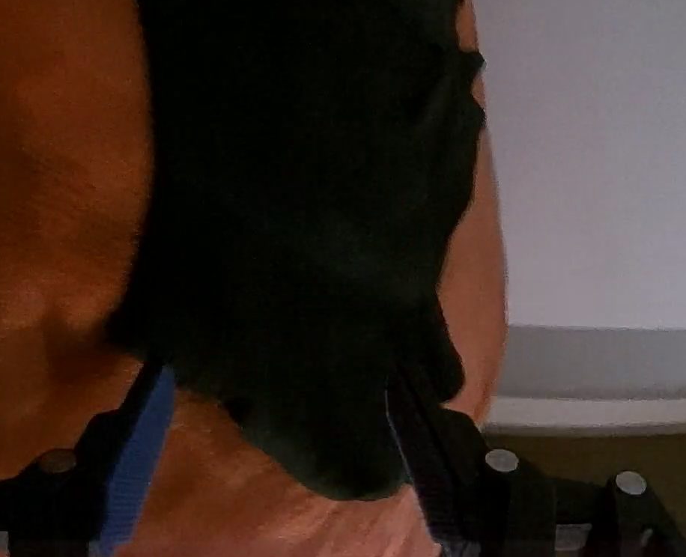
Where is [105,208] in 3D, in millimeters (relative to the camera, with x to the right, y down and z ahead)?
(-68, -20, 120)

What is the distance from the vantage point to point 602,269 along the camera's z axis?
1.174m

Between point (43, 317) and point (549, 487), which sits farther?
point (43, 317)

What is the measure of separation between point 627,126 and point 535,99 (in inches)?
10.65

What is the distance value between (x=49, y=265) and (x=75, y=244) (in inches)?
0.40

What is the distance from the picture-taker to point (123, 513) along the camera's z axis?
0.240ft

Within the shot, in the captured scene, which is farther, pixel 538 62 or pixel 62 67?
pixel 538 62

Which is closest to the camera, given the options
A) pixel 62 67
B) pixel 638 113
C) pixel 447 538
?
pixel 447 538

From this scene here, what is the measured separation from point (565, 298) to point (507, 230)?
0.901 ft

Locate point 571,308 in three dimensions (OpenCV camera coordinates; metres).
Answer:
(0.682, 0.098, 1.253)

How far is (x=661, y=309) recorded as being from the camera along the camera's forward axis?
1.142 meters

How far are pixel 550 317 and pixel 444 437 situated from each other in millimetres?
1342

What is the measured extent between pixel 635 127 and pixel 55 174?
1297mm

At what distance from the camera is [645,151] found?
3.322 ft

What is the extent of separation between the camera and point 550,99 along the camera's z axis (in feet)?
3.499

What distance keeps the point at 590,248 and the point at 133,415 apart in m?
1.313

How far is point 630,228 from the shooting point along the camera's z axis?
1101 mm

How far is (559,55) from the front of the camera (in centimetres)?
101.1

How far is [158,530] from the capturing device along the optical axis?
0.135 metres

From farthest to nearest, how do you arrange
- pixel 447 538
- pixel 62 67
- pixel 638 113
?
pixel 638 113 → pixel 62 67 → pixel 447 538

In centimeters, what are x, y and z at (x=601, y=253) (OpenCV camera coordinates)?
(73.8, -5.8, 115.9)

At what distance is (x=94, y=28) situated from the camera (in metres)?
0.109

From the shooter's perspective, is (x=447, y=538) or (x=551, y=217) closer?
(x=447, y=538)
